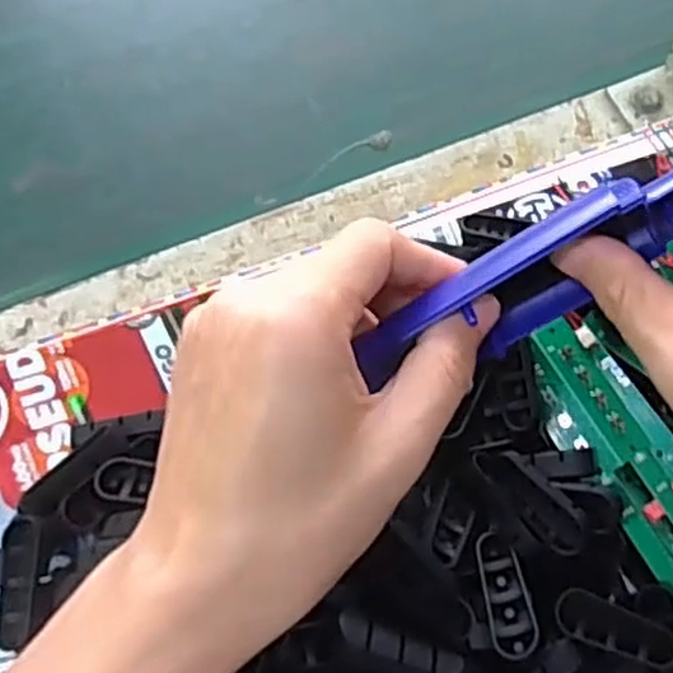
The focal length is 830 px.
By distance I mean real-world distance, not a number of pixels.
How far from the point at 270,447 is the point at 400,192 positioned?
251mm

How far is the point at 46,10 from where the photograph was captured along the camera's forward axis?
1.734 feet

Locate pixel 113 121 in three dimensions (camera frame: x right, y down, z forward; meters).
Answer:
(-0.129, -0.130, 0.499)

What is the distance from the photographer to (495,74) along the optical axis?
488 mm

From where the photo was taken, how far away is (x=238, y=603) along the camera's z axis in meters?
0.238

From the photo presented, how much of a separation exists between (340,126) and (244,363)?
0.922ft

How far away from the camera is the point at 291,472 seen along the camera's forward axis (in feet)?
0.760

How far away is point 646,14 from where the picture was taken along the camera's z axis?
1.627 feet

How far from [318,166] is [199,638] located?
11.78 inches

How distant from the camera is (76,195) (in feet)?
1.612

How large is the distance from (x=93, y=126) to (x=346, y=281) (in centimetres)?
31.6

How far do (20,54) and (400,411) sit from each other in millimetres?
394

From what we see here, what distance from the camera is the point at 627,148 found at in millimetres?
431

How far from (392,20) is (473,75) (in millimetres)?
68

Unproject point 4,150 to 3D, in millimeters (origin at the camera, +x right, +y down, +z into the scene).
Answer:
(-188, -111, 499)

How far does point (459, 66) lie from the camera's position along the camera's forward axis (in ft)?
1.615

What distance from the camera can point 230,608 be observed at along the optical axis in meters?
0.238

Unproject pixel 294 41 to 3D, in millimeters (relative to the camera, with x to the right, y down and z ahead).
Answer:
(-26, -186, 505)
